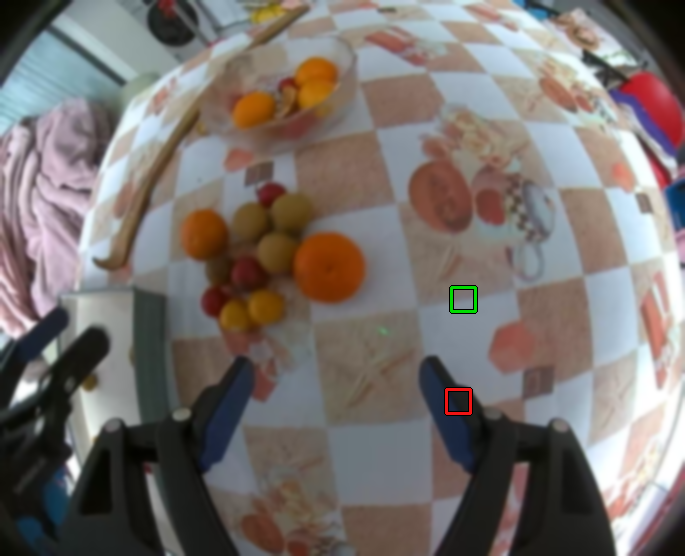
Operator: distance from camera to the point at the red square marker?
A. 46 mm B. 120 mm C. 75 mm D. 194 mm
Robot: C
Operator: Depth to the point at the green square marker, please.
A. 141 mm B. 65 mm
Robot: A
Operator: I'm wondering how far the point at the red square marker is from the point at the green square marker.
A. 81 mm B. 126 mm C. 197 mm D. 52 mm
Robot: A
